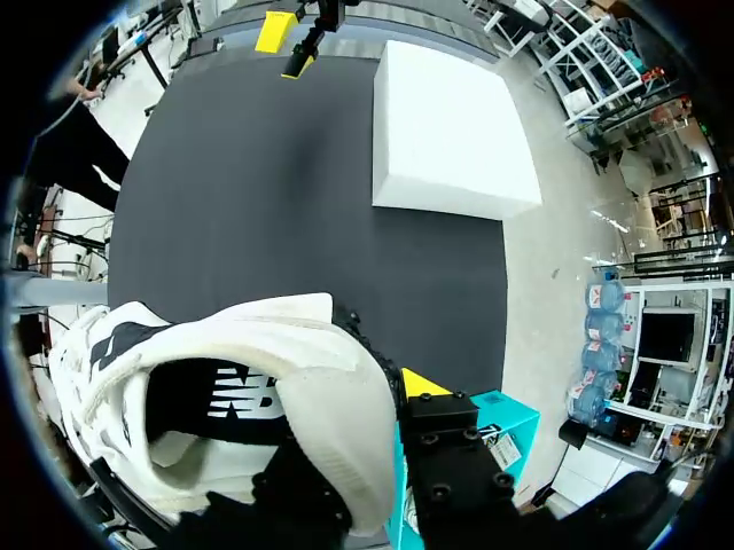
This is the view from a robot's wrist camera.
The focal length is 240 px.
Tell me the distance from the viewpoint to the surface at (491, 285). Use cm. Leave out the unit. 49.9
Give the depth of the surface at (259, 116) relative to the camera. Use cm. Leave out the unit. 39.2
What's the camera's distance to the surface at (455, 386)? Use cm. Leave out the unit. 47.3
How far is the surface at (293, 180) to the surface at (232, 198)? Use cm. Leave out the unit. 12.7
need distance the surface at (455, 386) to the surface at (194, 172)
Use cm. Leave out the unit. 73.6
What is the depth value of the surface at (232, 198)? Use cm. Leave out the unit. 37.9
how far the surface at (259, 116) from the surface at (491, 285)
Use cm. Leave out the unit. 65.0
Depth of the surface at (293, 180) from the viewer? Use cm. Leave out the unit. 40.9
